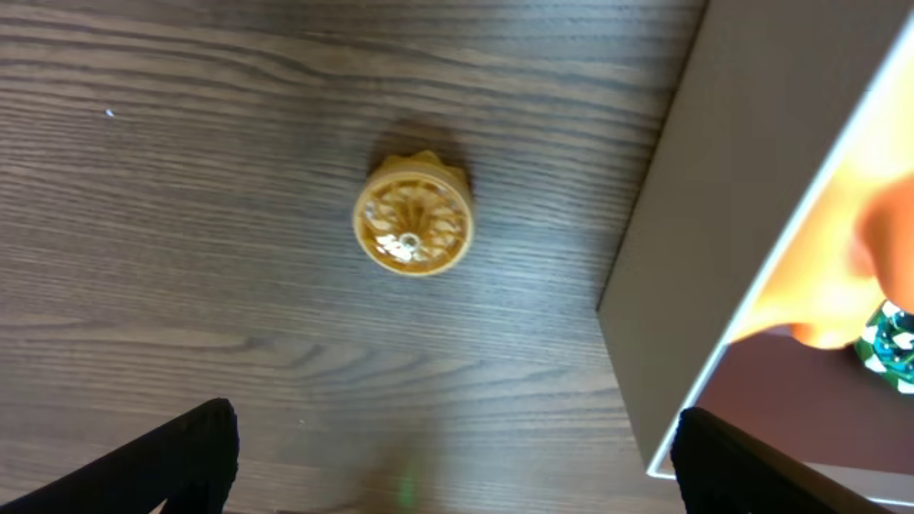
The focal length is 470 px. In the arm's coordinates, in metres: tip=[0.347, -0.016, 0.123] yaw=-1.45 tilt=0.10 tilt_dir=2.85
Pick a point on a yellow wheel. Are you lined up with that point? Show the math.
Yellow wheel: at (414, 206)
Going straight down, the gripper lands at: (468, 201)
Gap right in the image ≈ -0.022 m
Gap up in the image ≈ -0.002 m
Image right, in the arm's axes = (cos(yaw), sin(yaw)) = (cos(-1.45), sin(-1.45)) = (0.121, -0.993)
Image up, in the arm's axes = (-sin(yaw), cos(yaw)) = (0.993, 0.121)
Move = gap right × image right + gap up × image up = -0.022 × (0.121, -0.993) + (-0.002) × (0.993, 0.121) = (-0.005, 0.022) m
Goal = tip + move = (0.347, -0.016) + (-0.005, 0.022) = (0.342, 0.006) m
Length of the move = √((-0.005)² + 0.022²) = 0.023 m
Lined up (within 0.02 m)? 0.023 ≥ 0.02, so no
